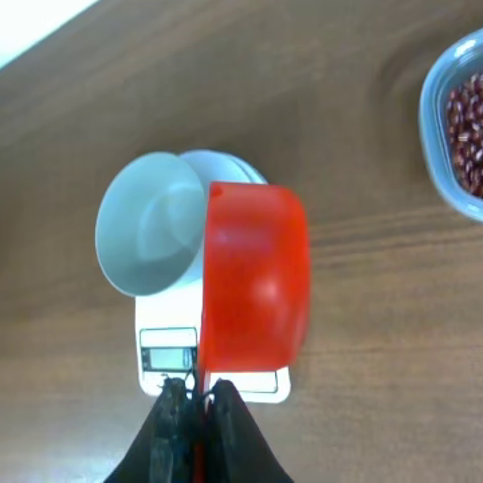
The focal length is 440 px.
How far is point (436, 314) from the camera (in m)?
0.304
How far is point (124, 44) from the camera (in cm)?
54.9
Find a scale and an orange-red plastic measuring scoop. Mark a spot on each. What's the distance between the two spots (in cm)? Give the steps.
Scale: at (171, 309), depth ≈ 40.4 cm
Orange-red plastic measuring scoop: at (251, 344), depth ≈ 9.3 cm
Difference in the image plane ≈ 5.9 cm
Depth difference = 40.4 - 9.3 = 31.1 cm
Straight-line distance = √(difference in the image plane² + depth difference²) = √(5.9² + 31.1²) = 31.7 cm
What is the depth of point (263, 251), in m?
0.094
